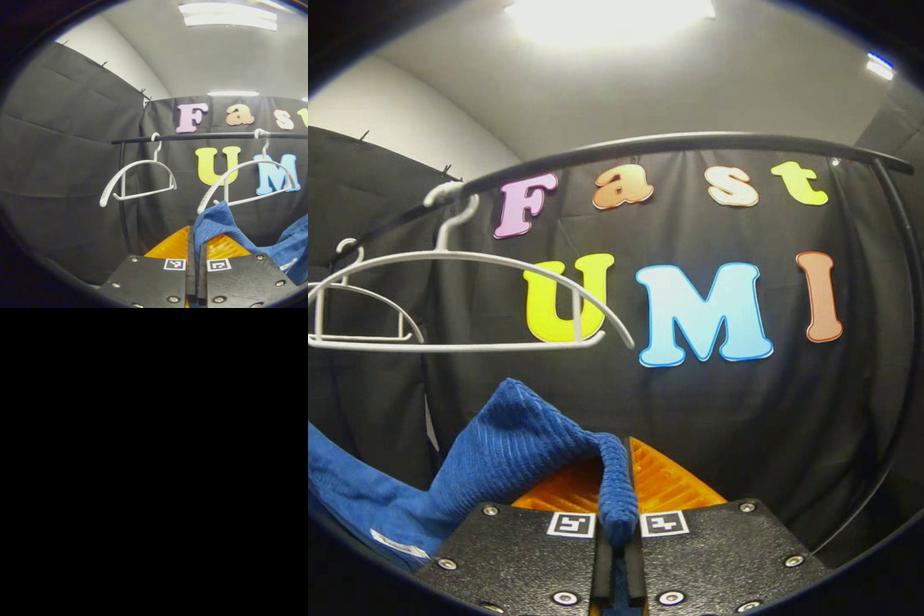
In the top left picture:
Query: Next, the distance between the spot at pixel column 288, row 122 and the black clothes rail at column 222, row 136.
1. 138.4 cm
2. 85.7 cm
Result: 2
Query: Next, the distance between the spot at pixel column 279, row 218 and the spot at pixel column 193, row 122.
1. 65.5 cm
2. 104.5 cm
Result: 2
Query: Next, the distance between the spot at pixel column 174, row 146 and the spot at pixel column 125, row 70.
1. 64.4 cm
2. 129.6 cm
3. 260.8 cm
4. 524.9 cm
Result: 2
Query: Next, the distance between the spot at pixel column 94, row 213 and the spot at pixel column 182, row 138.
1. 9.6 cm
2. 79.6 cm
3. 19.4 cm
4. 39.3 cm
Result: 2
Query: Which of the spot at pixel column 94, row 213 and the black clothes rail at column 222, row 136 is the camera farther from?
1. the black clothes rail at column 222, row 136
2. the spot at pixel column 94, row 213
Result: 2
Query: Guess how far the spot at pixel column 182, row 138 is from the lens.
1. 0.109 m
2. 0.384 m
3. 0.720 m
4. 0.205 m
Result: 2
